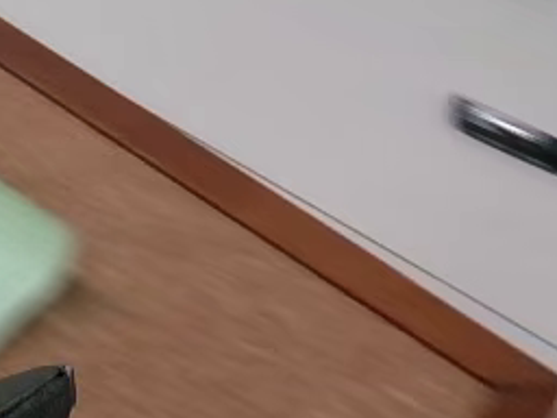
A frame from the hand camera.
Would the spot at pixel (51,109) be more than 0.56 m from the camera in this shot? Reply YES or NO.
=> NO
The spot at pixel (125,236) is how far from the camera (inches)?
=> 9.3 in
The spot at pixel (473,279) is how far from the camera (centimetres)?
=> 27.5 cm
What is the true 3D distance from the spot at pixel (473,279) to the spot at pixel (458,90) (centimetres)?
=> 11.3 cm
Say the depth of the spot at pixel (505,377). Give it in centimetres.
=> 22.9 cm
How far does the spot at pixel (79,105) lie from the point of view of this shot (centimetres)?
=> 27.2 cm
